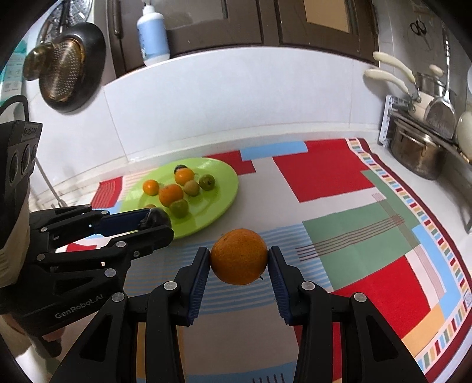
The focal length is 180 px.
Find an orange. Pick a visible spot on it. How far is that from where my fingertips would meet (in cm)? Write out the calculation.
Where the fingertips would meet: at (240, 252), depth ≈ 12.9 cm
Orange: at (238, 255), depth ≈ 10.7 cm
Ahead = object depth - fingertip depth = 10.7 - 12.9 = -2.2 cm
Right of the fingertips ≈ -0.1 cm
Down from the fingertips ≈ -0.4 cm
Straight-line distance = sqrt(ahead^2 + right^2 + down^2) = sqrt((-2.2)^2 + (-0.1)^2 + (-0.4)^2) = 2.2 cm
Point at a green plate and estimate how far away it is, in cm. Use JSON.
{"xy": [209, 205], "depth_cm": 27.8}
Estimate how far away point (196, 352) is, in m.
0.13
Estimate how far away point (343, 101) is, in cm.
35.4
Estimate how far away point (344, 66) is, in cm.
28.8
